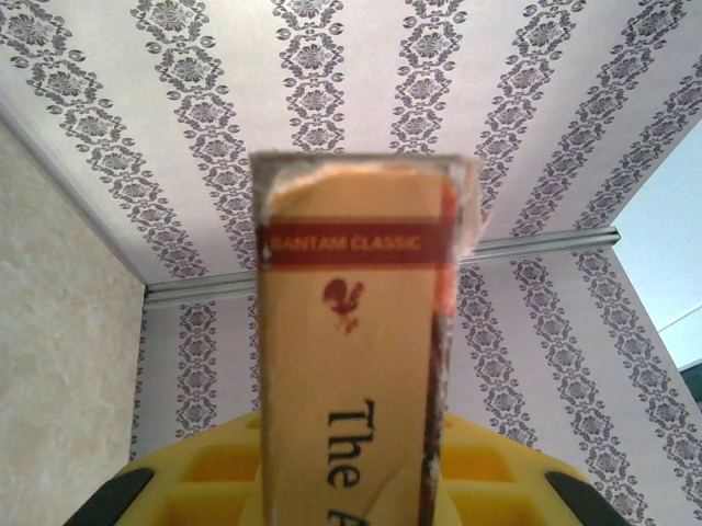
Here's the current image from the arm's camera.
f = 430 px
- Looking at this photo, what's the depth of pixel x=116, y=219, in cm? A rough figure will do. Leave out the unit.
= 66
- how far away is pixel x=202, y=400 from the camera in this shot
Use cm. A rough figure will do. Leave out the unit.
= 76
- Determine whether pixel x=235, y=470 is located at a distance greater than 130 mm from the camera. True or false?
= false
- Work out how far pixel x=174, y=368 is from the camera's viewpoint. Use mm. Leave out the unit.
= 788
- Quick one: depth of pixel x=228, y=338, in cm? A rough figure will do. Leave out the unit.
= 82
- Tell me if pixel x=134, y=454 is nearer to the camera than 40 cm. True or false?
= false
